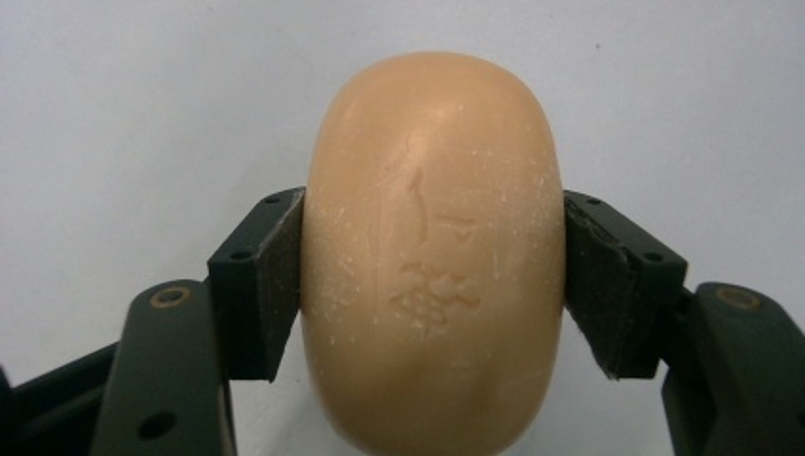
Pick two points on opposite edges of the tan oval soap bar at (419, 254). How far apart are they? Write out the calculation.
Real size ≈ 5.9 cm
Edges: (302, 254), (562, 254)
Size in the image = 562 - 302 = 260 px
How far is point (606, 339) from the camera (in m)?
0.082
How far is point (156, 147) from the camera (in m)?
0.150
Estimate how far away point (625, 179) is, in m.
0.146
